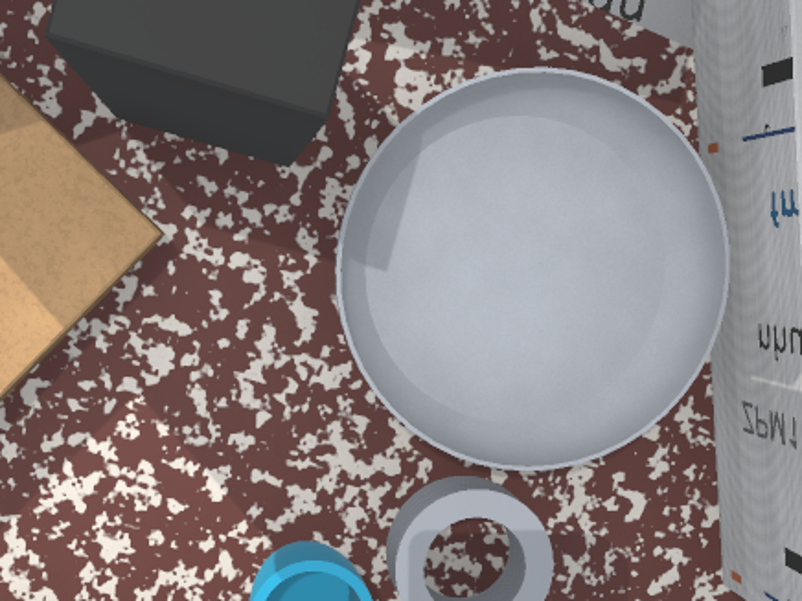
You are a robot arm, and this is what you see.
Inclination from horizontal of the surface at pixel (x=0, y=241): 0°
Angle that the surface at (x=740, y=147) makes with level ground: 90°
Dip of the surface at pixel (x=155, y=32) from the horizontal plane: 0°
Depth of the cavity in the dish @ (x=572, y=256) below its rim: 2.0 cm
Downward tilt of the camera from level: 80°
